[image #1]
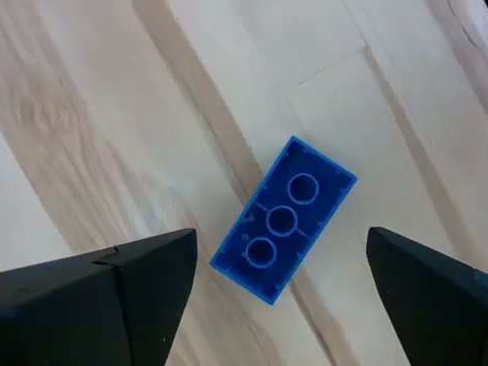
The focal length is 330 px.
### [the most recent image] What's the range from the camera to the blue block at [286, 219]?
13.6 cm

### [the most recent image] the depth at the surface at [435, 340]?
7.2 cm

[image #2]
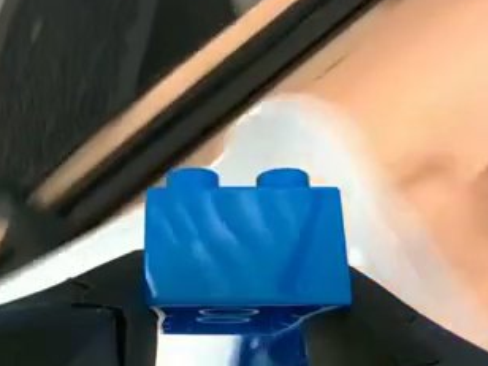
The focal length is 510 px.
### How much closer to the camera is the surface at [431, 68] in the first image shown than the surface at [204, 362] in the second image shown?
7.4 cm

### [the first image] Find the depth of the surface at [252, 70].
15.6 cm

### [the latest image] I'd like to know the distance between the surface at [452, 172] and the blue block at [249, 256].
18.6 cm

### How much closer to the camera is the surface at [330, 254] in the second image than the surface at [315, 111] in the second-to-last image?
7.9 cm

